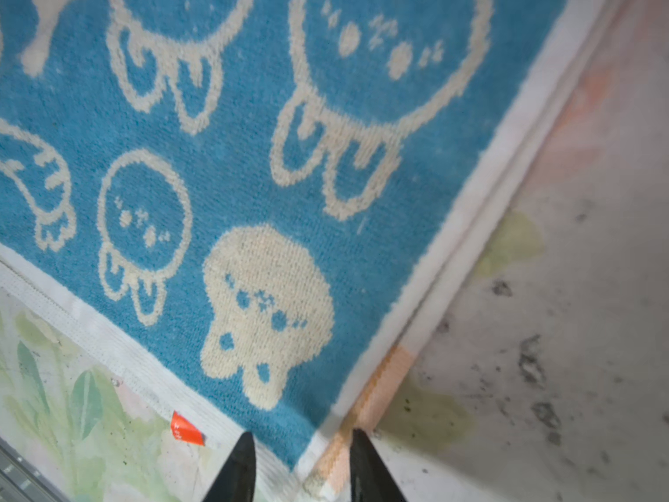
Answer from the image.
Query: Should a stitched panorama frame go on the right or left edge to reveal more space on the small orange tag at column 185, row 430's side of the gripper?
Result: left
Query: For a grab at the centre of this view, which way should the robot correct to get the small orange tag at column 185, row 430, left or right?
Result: left
